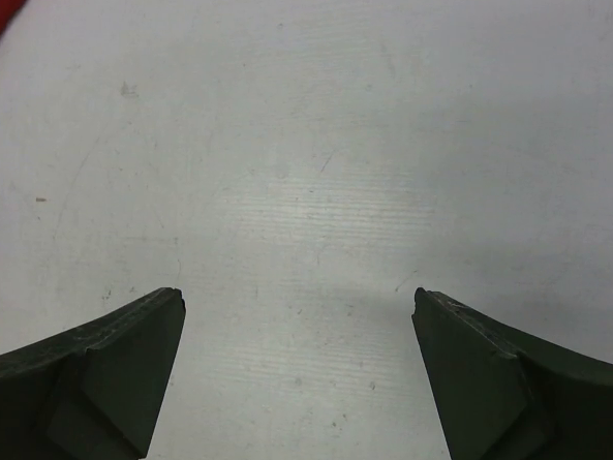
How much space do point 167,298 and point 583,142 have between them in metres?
0.260

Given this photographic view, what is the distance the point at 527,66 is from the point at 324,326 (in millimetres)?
219

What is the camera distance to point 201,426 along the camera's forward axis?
314 mm

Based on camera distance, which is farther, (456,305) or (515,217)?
(515,217)

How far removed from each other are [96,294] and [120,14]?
241 mm

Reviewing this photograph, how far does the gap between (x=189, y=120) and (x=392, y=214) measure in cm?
17.6

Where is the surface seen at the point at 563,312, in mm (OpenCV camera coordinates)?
(159, 51, 253)

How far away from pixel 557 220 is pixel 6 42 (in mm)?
488

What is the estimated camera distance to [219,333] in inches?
12.26

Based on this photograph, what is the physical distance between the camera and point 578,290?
25.1 cm

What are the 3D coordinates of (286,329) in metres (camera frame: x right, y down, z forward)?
(-0.015, 0.072, 0.298)

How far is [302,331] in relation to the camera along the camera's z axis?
295 millimetres

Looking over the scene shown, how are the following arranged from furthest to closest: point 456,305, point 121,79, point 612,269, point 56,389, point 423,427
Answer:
point 121,79, point 423,427, point 612,269, point 456,305, point 56,389

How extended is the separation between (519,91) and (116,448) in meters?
0.285

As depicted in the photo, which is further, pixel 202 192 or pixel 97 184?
pixel 97 184

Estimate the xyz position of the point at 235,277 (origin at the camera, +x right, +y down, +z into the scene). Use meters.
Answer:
(-0.054, 0.036, 0.309)

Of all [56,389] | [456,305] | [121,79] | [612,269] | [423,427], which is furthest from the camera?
[121,79]

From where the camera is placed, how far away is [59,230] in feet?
1.160

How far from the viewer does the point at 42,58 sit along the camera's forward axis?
363 mm

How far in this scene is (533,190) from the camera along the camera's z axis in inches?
10.18

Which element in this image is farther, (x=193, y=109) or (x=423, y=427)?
(x=193, y=109)

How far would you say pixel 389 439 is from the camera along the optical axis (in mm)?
278

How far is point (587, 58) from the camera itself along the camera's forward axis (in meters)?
0.252
